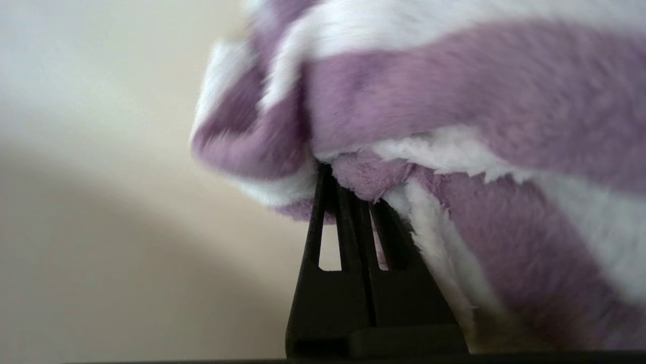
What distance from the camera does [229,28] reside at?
0.136m
